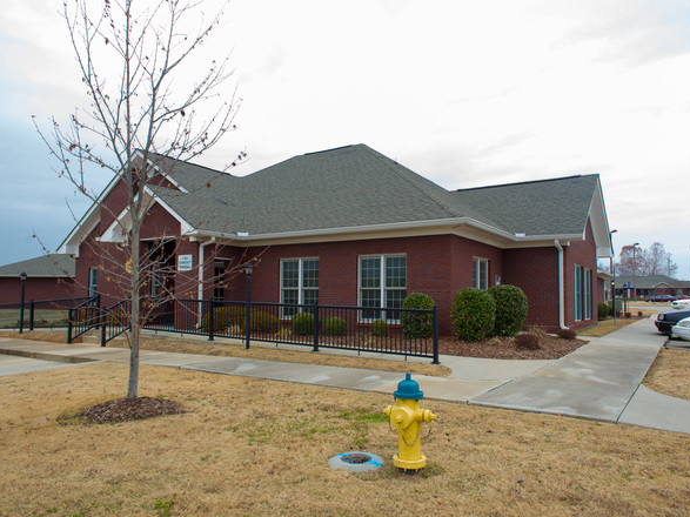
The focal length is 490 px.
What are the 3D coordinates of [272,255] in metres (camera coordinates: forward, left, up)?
(17.62, 2.63, 0.11)

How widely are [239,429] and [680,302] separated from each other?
53.7 meters

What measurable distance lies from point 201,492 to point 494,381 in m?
6.09

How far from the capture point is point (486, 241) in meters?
16.9

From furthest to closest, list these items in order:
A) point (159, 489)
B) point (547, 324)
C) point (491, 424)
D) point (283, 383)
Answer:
point (547, 324), point (283, 383), point (491, 424), point (159, 489)

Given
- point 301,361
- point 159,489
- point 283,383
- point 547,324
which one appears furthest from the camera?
point 547,324

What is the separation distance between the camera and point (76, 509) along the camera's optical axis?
3.69 meters

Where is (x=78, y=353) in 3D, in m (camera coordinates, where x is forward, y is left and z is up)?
(12.32, 6.75, -2.39)

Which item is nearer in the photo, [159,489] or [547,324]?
[159,489]

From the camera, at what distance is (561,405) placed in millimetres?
6925

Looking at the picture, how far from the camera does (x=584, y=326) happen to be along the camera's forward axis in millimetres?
21398

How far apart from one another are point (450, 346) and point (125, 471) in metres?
9.67

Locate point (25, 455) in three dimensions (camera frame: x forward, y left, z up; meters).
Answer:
(4.91, 3.23, -1.99)

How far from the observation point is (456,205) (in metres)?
17.5

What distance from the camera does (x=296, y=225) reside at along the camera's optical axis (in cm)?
1671

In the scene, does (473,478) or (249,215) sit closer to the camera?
(473,478)

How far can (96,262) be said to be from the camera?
2179 cm

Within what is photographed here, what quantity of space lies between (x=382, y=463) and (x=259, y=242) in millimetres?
13739

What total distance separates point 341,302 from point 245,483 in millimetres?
11755

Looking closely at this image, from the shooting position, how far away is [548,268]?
18043 millimetres

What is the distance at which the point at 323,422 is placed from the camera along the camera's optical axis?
605 centimetres

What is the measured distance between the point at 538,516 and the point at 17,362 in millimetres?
12068
